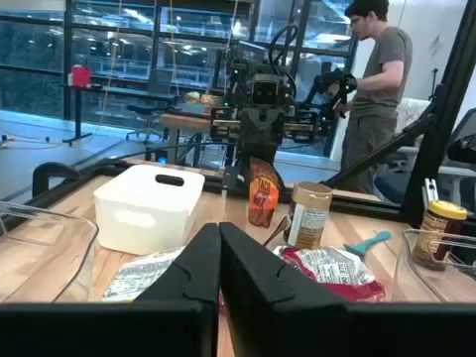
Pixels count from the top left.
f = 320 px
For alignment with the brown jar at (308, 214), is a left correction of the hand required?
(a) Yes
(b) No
b
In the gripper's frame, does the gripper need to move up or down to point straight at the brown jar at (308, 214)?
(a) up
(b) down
b
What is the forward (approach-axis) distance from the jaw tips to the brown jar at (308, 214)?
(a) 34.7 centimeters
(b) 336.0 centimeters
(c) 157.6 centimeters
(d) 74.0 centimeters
a
